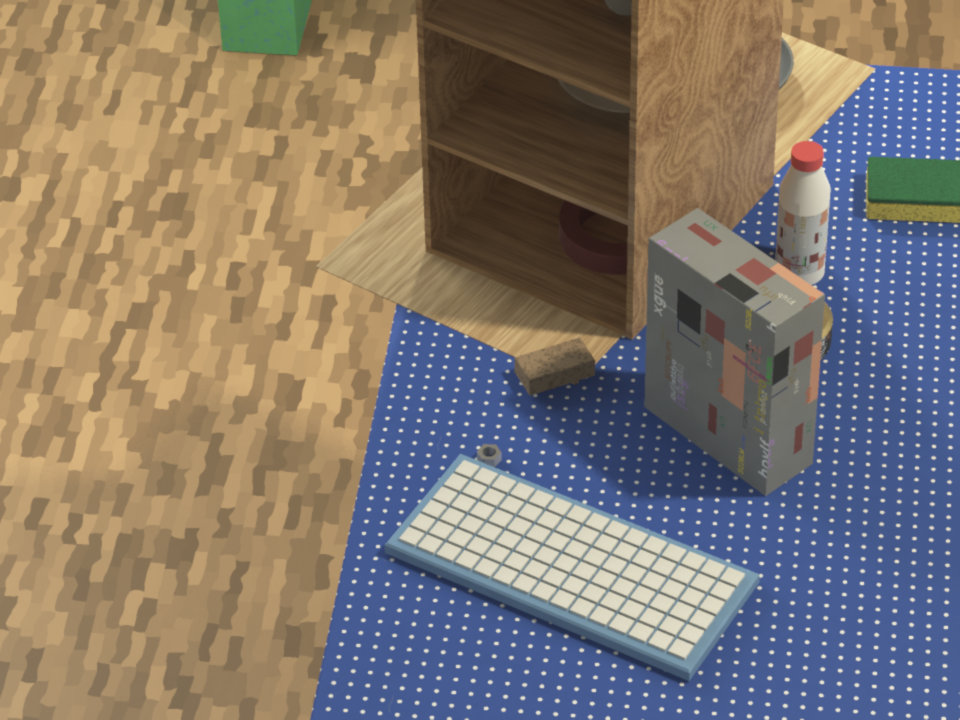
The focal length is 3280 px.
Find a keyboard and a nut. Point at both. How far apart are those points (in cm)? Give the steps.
Keyboard: at (574, 566), depth ≈ 283.9 cm
Nut: at (489, 451), depth ≈ 295.9 cm
Offset across the image ≈ 12.1 cm
Depth offset = 295.9 - 283.9 = 12.0 cm
Total distance = sqrt(offset across the image^2 + depth offset^2) = sqrt(12.1^2 + 12.0^2) = 17.0 cm
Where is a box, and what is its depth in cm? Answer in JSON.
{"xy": [732, 350], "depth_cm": 284.5}
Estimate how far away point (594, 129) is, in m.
3.068
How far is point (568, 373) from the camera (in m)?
3.017
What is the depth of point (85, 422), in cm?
434.6
